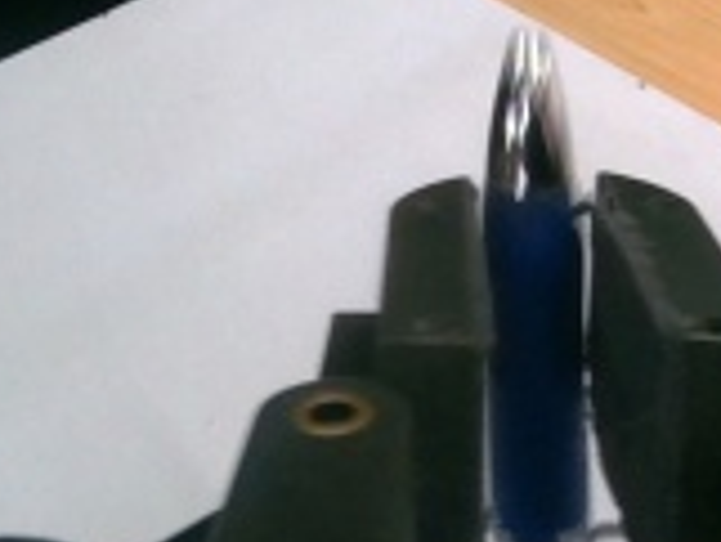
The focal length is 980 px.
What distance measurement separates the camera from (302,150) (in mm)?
348

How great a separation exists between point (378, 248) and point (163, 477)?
95mm

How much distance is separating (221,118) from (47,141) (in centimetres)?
6.6

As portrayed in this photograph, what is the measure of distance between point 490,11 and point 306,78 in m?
0.082

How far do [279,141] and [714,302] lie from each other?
0.941 ft

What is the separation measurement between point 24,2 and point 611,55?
0.537m

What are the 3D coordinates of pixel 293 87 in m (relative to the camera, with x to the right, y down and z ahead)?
(-0.025, -0.071, 0.375)

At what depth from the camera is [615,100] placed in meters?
0.341

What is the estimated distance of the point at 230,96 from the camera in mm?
376

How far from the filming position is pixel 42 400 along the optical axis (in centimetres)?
28.9

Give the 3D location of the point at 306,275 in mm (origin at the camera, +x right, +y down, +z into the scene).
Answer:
(-16, 1, 307)

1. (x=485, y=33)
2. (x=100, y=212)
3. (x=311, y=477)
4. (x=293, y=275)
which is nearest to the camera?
(x=311, y=477)

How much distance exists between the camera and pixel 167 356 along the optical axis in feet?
0.961

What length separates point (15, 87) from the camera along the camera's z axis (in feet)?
1.313

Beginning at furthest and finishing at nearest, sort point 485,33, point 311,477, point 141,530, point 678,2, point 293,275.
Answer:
1. point 678,2
2. point 485,33
3. point 293,275
4. point 141,530
5. point 311,477

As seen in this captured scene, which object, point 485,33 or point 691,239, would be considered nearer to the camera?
point 691,239

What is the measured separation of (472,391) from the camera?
0.249ft

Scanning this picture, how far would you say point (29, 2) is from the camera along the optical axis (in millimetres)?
770

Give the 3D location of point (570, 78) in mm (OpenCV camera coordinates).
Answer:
(78, -71, 352)

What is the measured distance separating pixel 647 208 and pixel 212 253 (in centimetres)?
23.9

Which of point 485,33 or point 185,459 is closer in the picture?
point 185,459

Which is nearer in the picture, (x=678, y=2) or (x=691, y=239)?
(x=691, y=239)

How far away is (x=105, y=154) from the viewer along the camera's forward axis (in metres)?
0.362
